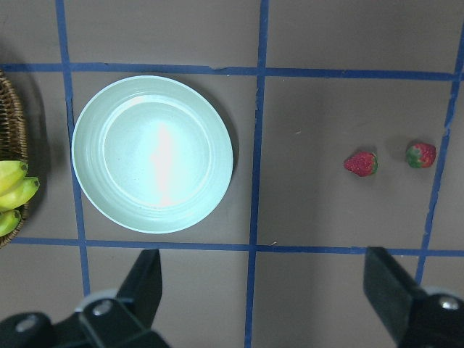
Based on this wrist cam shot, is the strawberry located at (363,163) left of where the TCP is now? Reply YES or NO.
NO
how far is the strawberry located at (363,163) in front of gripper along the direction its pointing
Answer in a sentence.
Measured along the approach axis, the fingertips are short of the strawberry located at (363,163) by 10.3in.
